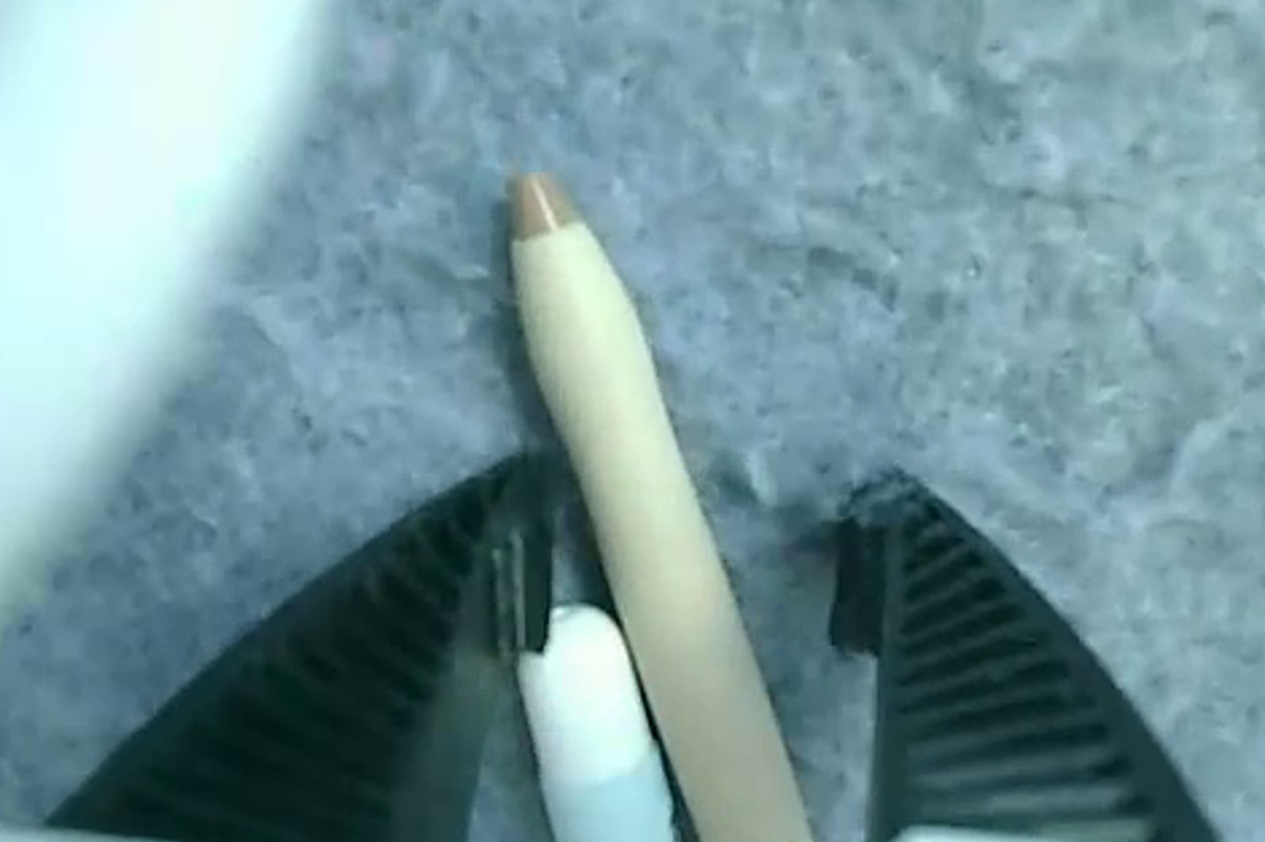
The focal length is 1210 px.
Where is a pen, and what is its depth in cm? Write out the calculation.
Location: (601, 757)
Edge pixels: (539, 775), (657, 747)
Size in the image = sqrt((657 - 539)**2 + (775 - 747)**2) = 121 px
True size ~ 1.2 cm
Distance = focal length * true size / size in the image = 1210 * 1.2 / 121 = 12.0 cm
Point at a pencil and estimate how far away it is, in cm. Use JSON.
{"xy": [620, 394], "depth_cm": 11.5}
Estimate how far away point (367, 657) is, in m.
0.095
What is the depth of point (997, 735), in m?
0.088
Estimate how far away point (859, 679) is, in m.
0.125
